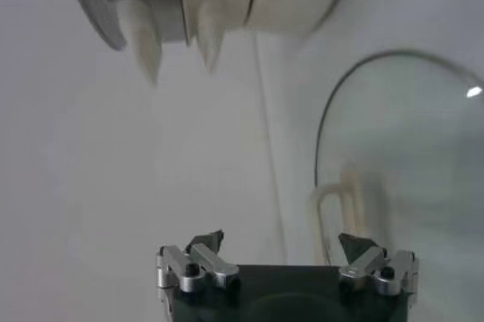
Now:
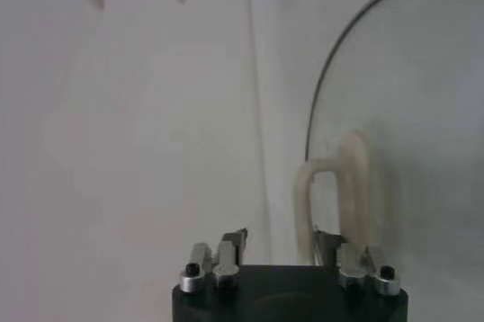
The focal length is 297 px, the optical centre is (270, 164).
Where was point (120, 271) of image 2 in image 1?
[155, 286]
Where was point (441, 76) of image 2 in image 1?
[407, 120]
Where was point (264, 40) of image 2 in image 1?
[271, 78]
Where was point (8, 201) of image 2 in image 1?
[60, 229]
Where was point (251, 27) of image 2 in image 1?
[259, 65]
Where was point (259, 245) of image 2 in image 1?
[277, 257]
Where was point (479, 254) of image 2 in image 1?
[443, 245]
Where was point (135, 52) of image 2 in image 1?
[161, 94]
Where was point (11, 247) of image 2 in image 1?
[63, 269]
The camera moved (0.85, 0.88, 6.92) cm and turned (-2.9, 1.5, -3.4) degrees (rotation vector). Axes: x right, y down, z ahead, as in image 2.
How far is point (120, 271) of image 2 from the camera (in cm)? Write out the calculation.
Same point in image 1: (155, 286)
Lens distortion: small
Without the rotation = (155, 286) rotated by (2.9, -1.5, 3.4) degrees = (142, 263)
Parallax in x = 142 − 120 = 22 px
Pixels from centre = 142 − 270 = -128 px
Depth = (focal length × move right − pixels from centre × move ahead) ÷ parallax = (297 × 0.85 − (-128) × 6.92) ÷ 22 = (252.45 − (-885.76)) ÷ 22 = 1138.21 ÷ 22 = 51.7 cm
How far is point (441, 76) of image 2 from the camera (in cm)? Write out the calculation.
Same point in image 1: (407, 120)
Lens distortion: small
Without the rotation = (407, 120) rotated by (2.9, -1.5, 3.4) degrees = (402, 113)
Parallax in x = 402 − 441 = -39 px
Pixels from centre = 402 − 270 = 132 px
Depth = (focal length × move right − pixels from centre × move ahead) ÷ parallax = (297 × 0.85 − 132 × 6.92) ÷ (-39) = (252.45 − 913.44) ÷ (-39) = -660.99 ÷ (-39) = 16.9 cm
